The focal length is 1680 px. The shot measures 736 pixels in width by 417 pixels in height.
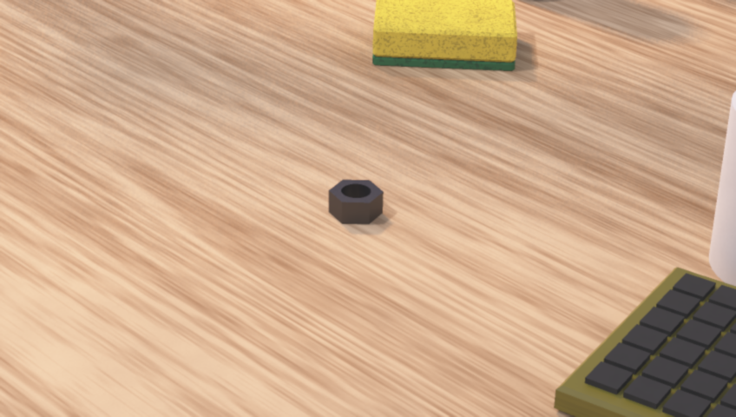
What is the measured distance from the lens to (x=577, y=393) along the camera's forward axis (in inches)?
29.57

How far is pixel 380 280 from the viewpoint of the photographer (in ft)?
2.809

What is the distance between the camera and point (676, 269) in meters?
0.846

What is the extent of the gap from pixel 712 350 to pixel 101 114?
41.6 centimetres

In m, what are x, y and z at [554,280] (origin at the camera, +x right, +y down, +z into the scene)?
(0.095, 0.037, 0.861)

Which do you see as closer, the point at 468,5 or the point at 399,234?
the point at 399,234

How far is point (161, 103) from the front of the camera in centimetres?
102.9

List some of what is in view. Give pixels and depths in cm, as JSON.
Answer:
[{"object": "nut", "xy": [356, 201], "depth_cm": 89.9}]

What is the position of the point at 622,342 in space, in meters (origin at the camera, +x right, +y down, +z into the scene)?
(0.119, 0.062, 0.784)

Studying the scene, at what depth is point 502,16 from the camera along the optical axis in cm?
109.7

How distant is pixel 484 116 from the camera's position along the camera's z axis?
3.363ft

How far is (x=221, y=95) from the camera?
41.02 inches

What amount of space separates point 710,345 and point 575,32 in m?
0.403

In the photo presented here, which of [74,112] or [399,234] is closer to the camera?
[399,234]

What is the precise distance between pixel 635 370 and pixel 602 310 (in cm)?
7.8

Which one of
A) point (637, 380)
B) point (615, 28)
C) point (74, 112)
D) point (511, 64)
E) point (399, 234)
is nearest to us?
point (637, 380)

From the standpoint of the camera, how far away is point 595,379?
2.477 ft

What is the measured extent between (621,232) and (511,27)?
22.2 cm
